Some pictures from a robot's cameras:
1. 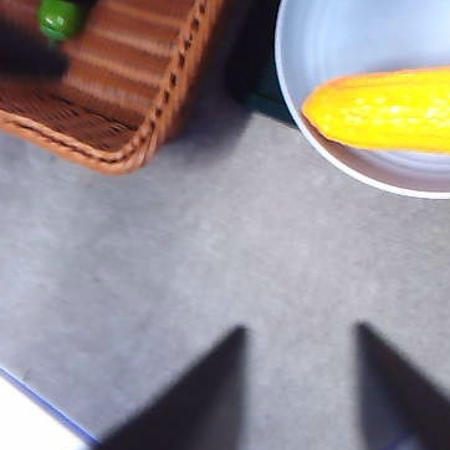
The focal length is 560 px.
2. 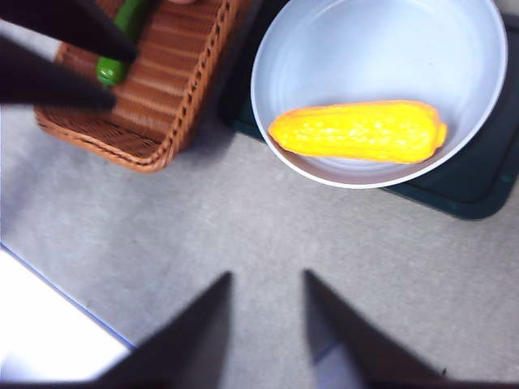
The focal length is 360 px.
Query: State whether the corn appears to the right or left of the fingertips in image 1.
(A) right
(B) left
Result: A
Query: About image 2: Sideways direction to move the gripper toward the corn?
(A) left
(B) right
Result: B
